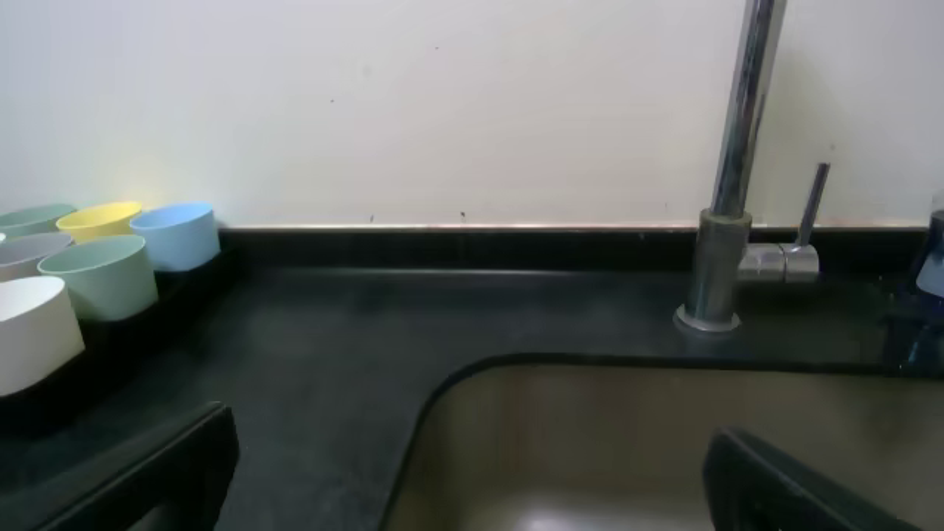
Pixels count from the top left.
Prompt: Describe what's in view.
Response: A dark countertop with a sink and a shiny faucet on the right, a group of pastel cups on the left, a pale wall behind, and two dark gripper fingers at the bottom.

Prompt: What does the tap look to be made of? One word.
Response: Metal

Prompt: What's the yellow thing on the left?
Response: A yellow cup

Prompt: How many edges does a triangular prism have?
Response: A triangular prism has nine edges.

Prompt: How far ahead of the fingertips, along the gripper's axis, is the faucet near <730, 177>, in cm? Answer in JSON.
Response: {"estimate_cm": 27.1}

